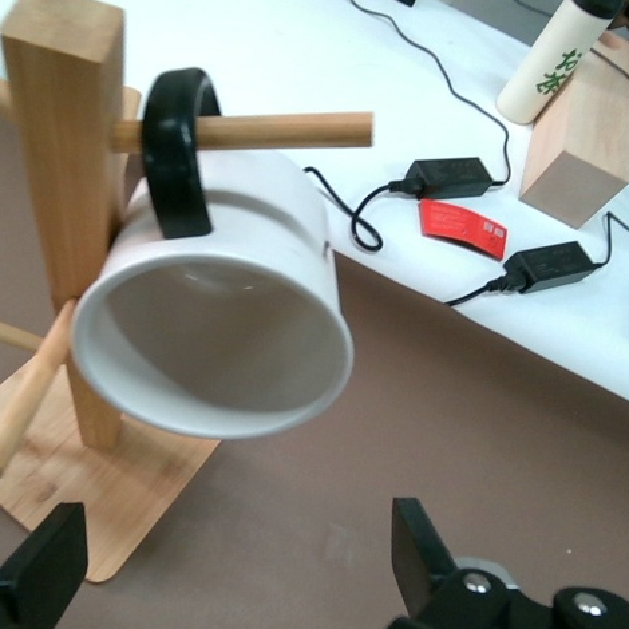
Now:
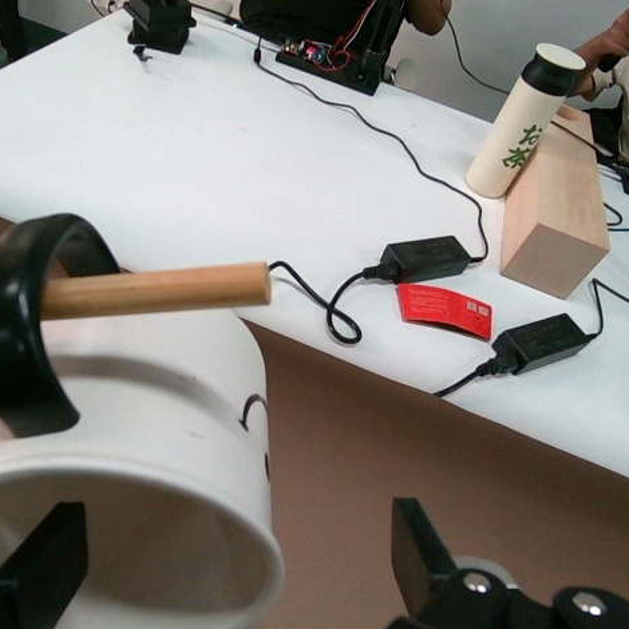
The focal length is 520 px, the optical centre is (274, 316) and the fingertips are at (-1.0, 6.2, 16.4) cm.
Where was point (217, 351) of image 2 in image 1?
[302, 199]
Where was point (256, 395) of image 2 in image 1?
[329, 242]
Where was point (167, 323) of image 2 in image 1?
[266, 172]
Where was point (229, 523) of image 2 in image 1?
[322, 320]
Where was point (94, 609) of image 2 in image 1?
[187, 402]
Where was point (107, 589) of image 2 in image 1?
[198, 389]
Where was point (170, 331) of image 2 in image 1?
[268, 178]
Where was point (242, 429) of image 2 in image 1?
[324, 261]
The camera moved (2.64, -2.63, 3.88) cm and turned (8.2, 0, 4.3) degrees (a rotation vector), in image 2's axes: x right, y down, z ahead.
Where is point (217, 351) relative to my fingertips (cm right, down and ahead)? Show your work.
In image 1: (302, 199)
Lens distortion: small
Corrected for the turn = (302, 199) rotated by (-8.2, 0, -4.3) degrees = (295, 273)
Parallax in x = 295 - 217 = 78 px
Pixels from centre = 295 - 274 = 21 px
Depth = (focal length * move right - pixels from centre * move ahead) / parallax = (520 * 2.64 - 21 * 3.88) / 78 = (1372.8 - 81.48) / 78 = 1291.32 / 78 = 16.6 cm
Right of the camera = (x - centre x) * depth / focal length = (217 - 274) * 16.6 / 520 = -1.8 cm
Down from the camera = (y - centre y) * depth / focal length = (351 - 316) * 16.6 / 520 = 1.1 cm
Offset = (right, down, depth) - fingertips = (-1.8, 1.1, 16.6) - (-1.0, 6.2, 16.4) = (-0.8, -5.1, 0.2) cm
Between the fingers? no
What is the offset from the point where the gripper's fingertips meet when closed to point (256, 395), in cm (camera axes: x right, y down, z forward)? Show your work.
In image 1: (329, 242)
Lens distortion: small
Corrected for the turn = (329, 242) rotated by (-8.2, 0, -4.3) degrees = (326, 313)
Parallax in y = 313 - 395 = -82 px
Pixels from centre = 313 - 316 = -3 px
Depth = (focal length * move down - pixels from centre * move ahead) / parallax = (520 * (-2.63) - (-3) * 3.88) / (-82) = (-1367.6 - (-11.64)) / (-82) = -1355.96 / (-82) = 16.5 cm
Right of the camera = (x - centre x) * depth / focal length = (256 - 274) * 16.5 / 520 = -0.6 cm
Down from the camera = (y - centre y) * depth / focal length = (395 - 316) * 16.5 / 520 = 2.5 cm
Offset = (right, down, depth) - fingertips = (-0.6, 2.5, 16.5) - (-1.0, 6.2, 16.4) = (0.4, -3.7, 0.1) cm
Between the fingers? no
